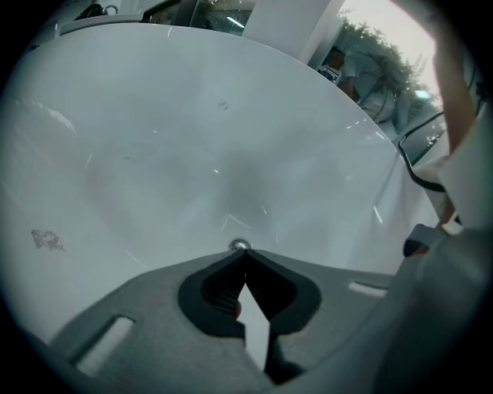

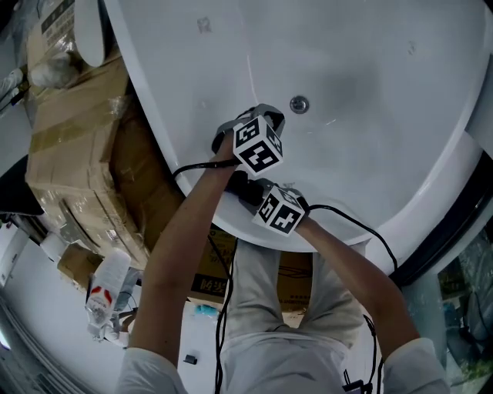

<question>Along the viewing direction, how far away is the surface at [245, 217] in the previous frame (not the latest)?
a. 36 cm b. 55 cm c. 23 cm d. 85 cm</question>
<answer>a. 36 cm</answer>
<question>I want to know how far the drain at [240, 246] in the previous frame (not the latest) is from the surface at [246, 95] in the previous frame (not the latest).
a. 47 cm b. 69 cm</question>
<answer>a. 47 cm</answer>
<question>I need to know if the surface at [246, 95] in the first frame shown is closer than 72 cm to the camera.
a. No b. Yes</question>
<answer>b. Yes</answer>
